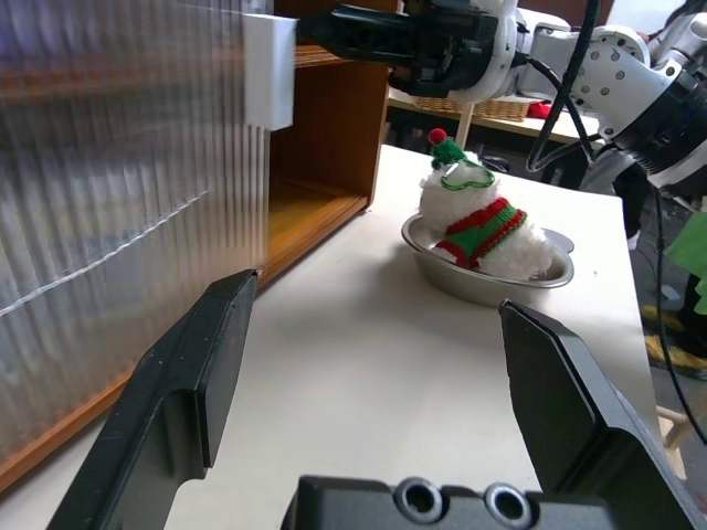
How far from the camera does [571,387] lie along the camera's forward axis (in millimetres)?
77

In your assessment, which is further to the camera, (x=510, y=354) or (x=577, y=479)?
(x=510, y=354)

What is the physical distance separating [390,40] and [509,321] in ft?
0.63

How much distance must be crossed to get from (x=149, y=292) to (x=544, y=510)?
0.680ft

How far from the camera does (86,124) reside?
0.548 ft

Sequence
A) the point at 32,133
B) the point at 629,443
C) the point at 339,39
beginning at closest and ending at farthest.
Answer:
the point at 629,443, the point at 32,133, the point at 339,39

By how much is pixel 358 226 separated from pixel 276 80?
244mm

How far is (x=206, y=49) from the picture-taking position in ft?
0.68

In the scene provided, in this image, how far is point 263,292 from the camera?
340 millimetres

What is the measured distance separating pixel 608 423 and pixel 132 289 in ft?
0.67

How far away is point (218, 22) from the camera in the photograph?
0.686ft

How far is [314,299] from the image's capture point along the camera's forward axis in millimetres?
340

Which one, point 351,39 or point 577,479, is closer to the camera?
point 577,479

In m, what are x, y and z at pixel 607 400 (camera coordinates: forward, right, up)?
(0.072, 0.042, -0.022)

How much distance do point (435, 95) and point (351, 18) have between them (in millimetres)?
75

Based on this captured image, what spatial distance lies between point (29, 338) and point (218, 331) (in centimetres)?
14.1

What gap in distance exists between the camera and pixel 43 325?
174mm

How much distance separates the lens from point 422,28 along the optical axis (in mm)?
249

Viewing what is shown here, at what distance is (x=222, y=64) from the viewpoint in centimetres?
21.7

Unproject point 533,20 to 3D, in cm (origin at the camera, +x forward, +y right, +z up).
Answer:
(28.3, 11.8, 16.2)

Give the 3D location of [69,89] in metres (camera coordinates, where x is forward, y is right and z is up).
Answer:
(0.158, -0.104, 0.065)

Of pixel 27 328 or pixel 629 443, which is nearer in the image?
pixel 629 443

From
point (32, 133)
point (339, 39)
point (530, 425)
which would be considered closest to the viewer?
point (530, 425)
